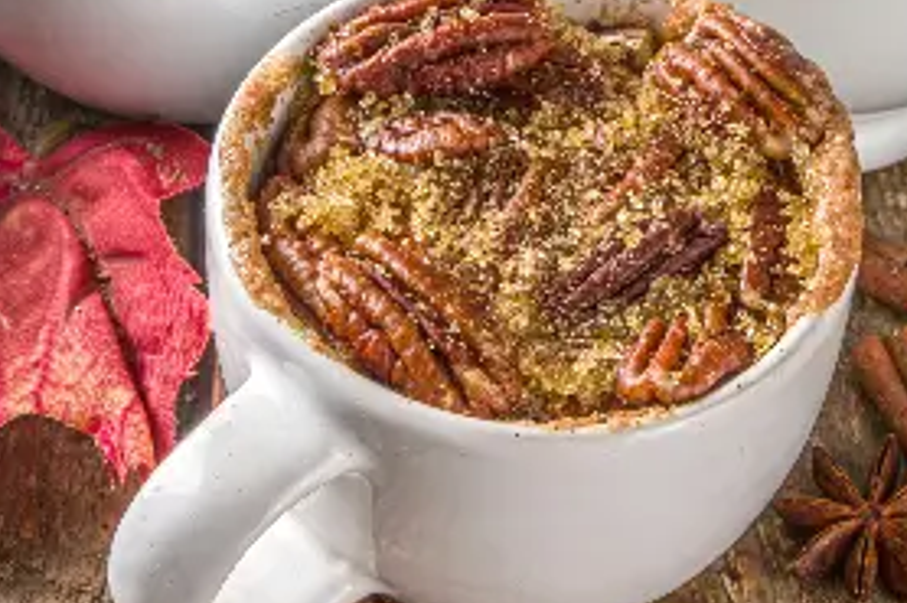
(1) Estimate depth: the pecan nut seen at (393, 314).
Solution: 44.9 centimetres
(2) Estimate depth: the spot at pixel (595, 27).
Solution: 50.0 centimetres
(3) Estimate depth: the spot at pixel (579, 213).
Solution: 47.2 centimetres
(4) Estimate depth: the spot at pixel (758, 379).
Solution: 44.8 centimetres
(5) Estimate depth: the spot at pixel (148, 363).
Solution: 50.5 centimetres
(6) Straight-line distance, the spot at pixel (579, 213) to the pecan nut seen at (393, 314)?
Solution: 3.5 centimetres
